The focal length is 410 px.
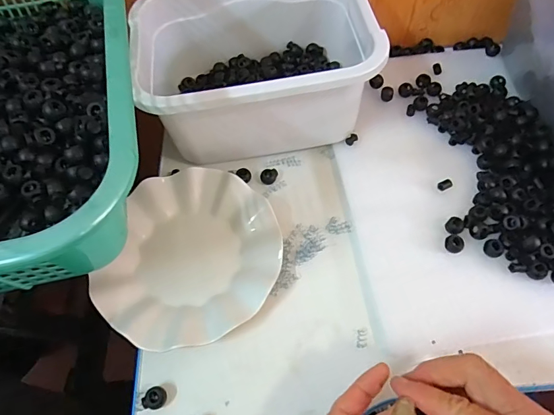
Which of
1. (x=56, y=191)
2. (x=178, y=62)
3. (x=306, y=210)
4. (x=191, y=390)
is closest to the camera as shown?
(x=56, y=191)

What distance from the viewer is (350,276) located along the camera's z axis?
0.403 metres

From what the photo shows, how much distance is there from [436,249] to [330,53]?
290 millimetres

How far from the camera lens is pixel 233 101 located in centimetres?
36.5

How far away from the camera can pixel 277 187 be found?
1.509ft

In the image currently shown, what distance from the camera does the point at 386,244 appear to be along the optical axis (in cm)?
41.2

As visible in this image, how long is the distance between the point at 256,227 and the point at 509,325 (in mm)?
253

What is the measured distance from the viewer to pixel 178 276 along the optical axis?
0.406 meters

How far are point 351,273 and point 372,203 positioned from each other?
8.4 cm

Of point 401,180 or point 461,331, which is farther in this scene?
point 401,180

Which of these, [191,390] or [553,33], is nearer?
[191,390]

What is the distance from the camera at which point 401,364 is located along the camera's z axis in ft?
1.182

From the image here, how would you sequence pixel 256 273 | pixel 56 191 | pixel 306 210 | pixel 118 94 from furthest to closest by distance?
1. pixel 306 210
2. pixel 256 273
3. pixel 56 191
4. pixel 118 94

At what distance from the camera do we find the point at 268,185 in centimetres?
46.1

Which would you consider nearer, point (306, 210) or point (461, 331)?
point (461, 331)

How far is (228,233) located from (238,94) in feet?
0.470

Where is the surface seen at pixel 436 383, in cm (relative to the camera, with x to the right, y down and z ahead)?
(11.0, 12.0, 28.0)

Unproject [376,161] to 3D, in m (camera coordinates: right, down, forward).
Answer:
(0.114, -0.054, 0.471)

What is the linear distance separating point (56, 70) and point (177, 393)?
0.300m

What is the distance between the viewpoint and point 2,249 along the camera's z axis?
207mm

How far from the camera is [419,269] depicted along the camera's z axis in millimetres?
396

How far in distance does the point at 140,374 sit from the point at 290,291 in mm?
154

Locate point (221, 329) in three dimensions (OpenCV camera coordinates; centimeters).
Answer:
(-4.9, 10.7, 35.9)
